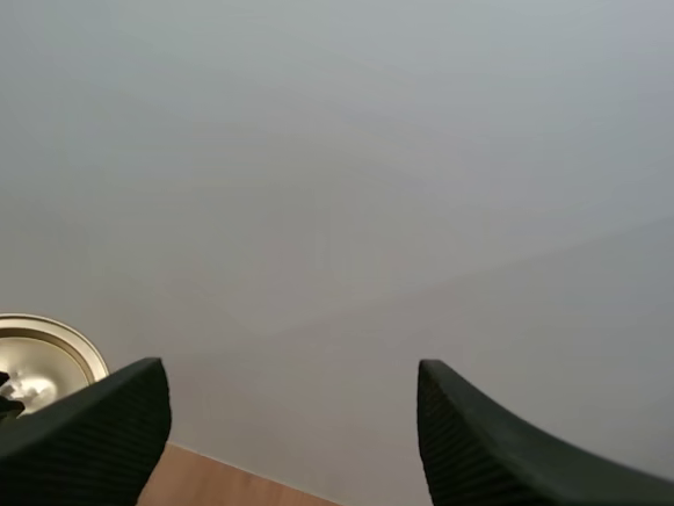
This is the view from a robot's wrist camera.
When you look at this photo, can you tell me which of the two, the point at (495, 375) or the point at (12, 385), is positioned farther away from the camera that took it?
That's the point at (495, 375).
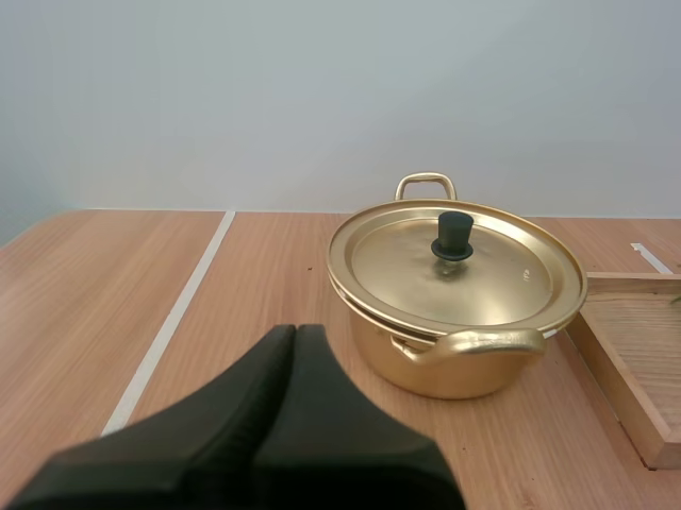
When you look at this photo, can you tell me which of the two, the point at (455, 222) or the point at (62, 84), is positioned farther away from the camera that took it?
That's the point at (62, 84).
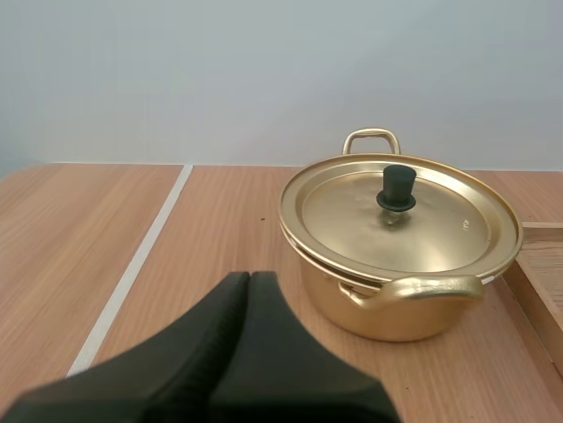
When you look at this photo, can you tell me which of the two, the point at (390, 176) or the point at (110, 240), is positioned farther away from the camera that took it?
That's the point at (110, 240).
